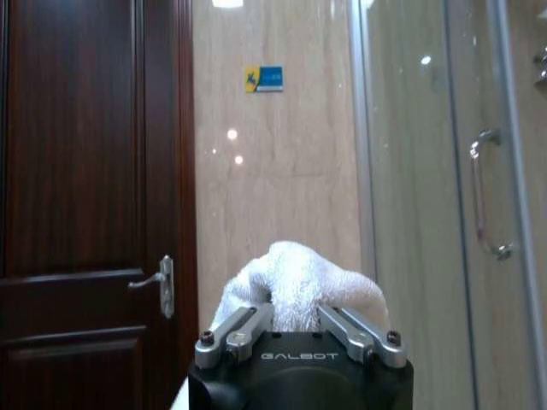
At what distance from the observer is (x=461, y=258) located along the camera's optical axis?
1.653ft

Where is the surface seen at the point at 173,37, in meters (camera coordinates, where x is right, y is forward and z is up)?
(-0.321, 0.870, 0.409)

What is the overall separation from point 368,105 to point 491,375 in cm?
62.3

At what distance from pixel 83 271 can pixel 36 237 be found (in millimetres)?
172

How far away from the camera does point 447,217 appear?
0.539 m

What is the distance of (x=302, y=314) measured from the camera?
0.170 m

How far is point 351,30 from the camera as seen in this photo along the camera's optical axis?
91.8 cm

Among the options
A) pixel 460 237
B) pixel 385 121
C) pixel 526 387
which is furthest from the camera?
pixel 385 121

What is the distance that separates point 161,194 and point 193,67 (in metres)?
0.330

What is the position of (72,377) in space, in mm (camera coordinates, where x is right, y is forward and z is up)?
(-651, 882, -403)

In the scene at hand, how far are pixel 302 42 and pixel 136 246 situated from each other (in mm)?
750

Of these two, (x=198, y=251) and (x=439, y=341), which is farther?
(x=198, y=251)

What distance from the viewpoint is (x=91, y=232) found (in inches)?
36.02

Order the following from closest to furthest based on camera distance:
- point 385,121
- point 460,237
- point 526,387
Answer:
1. point 526,387
2. point 460,237
3. point 385,121

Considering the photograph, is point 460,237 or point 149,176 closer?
point 460,237

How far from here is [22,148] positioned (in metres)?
0.913

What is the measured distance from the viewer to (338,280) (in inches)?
7.36

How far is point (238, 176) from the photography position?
86.6cm

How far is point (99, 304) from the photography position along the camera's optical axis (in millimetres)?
902

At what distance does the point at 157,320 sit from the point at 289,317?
0.869m

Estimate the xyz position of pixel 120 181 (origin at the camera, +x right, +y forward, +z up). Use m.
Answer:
(-0.525, 0.933, 0.072)

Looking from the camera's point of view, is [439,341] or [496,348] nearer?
[496,348]

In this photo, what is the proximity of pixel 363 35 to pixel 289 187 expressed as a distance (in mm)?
445
